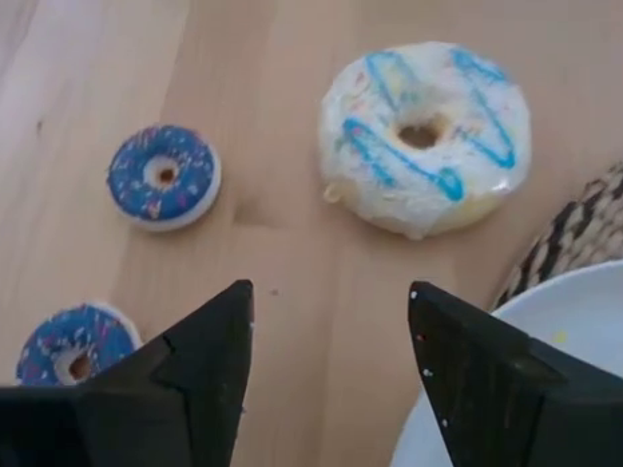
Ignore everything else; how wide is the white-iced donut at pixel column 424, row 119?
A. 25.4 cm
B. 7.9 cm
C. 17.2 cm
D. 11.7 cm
B. 7.9 cm
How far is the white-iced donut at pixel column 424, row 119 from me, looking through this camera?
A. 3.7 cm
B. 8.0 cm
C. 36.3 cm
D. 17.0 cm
D. 17.0 cm
